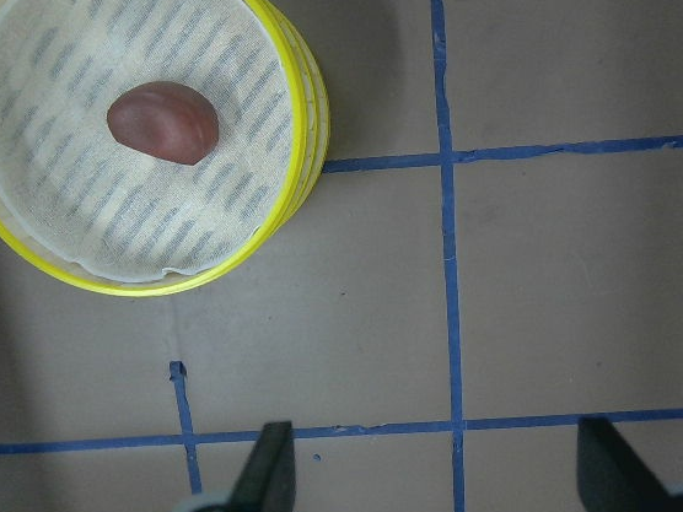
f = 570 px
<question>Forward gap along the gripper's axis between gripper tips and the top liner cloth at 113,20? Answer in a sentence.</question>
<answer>Along the tool axis, the top liner cloth at 113,20 sits beyond the tool tip by 216 mm.</answer>
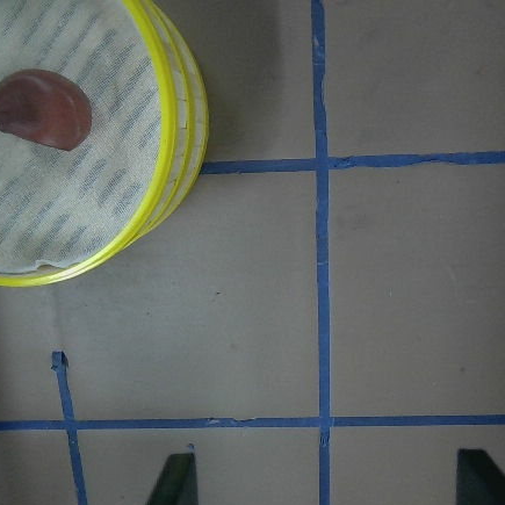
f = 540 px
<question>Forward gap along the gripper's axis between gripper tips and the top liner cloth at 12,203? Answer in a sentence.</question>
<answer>Along the tool axis, the top liner cloth at 12,203 sits beyond the tool tip by 222 mm.</answer>
